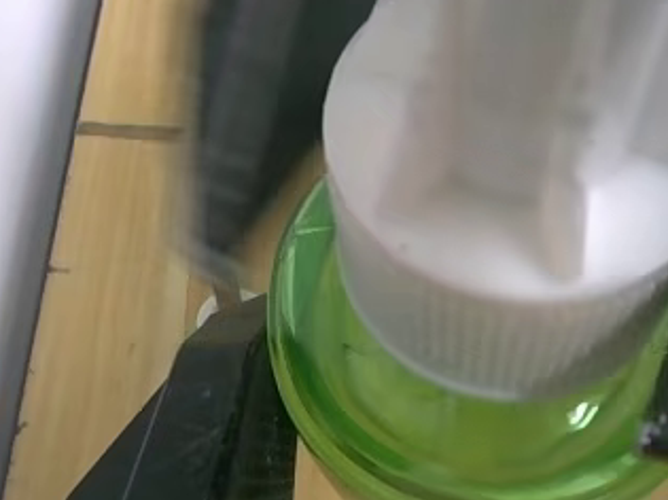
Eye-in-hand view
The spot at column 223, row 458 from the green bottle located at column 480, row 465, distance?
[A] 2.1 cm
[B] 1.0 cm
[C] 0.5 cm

[A]

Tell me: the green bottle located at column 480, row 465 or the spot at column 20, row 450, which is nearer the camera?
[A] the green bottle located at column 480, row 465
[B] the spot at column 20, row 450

[A]

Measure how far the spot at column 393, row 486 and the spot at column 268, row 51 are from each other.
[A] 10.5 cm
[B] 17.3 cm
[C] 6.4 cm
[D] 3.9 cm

[D]

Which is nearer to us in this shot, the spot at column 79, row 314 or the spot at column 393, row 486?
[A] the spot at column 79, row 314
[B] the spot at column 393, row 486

[B]

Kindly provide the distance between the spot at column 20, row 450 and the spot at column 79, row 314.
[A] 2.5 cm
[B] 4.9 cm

[B]

